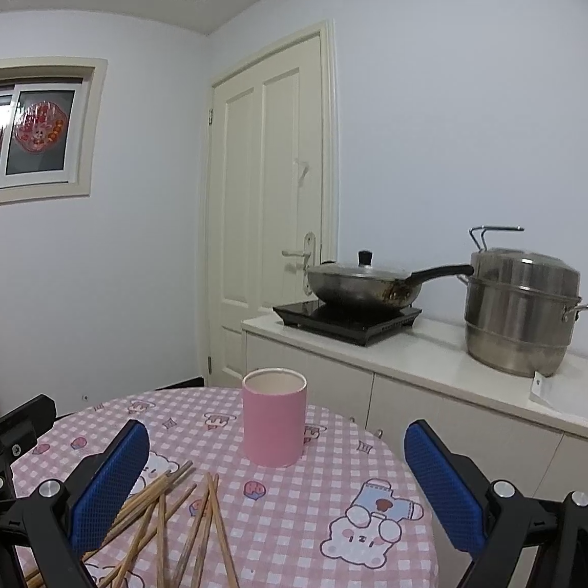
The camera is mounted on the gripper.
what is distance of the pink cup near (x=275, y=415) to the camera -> About 36.4 cm
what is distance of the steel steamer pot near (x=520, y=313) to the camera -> About 46.2 cm
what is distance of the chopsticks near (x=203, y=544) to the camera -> About 25.5 cm
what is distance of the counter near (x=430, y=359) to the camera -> About 59.3 cm
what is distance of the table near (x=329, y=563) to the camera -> About 23.8 cm
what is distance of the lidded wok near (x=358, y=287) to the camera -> About 71.2 cm
